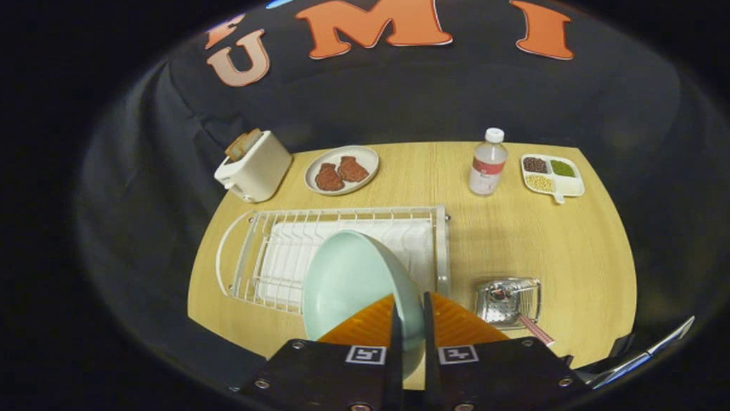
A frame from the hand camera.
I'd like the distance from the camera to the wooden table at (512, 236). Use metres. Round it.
0.37 m
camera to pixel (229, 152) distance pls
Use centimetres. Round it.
52 cm
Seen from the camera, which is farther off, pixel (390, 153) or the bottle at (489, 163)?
pixel (390, 153)
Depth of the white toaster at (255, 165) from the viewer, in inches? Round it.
21 in
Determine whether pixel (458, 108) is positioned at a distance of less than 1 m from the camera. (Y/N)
Y
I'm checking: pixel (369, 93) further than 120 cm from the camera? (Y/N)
N
